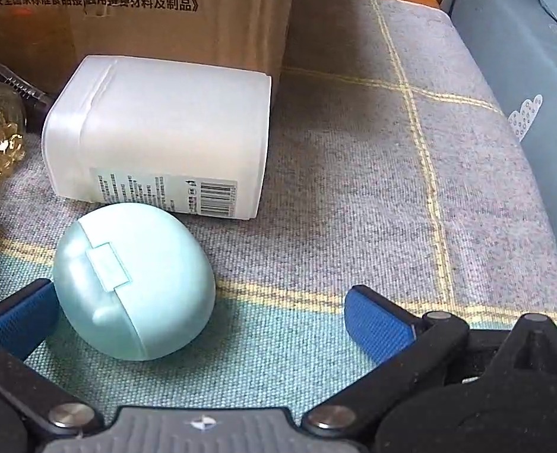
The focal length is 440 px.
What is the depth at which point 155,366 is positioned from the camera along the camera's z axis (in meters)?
0.14

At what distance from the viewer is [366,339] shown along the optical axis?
0.13 m

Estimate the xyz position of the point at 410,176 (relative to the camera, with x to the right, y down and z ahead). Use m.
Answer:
(0.066, -0.023, 0.212)

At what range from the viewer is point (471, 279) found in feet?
0.59

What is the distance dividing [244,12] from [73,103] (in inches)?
3.12

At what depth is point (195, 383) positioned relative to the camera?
13.6 cm

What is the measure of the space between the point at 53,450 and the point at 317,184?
16.8 centimetres

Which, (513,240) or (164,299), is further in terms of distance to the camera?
(513,240)

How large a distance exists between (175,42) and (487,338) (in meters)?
0.17

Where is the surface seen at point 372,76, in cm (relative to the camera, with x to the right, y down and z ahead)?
(6.2, -9.3, 26.9)

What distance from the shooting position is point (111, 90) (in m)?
0.16

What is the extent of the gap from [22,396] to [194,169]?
10.7cm

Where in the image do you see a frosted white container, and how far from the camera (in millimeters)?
(158, 133), 150 millimeters

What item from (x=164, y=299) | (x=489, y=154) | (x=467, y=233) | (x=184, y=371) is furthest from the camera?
(x=489, y=154)

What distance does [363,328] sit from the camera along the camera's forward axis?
0.421 ft

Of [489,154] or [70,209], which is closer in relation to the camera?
[70,209]

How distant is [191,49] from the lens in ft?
0.60

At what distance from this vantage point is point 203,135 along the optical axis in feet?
0.50

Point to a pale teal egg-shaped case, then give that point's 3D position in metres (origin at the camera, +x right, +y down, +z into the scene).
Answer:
(134,283), at (-0.039, 0.016, 0.117)
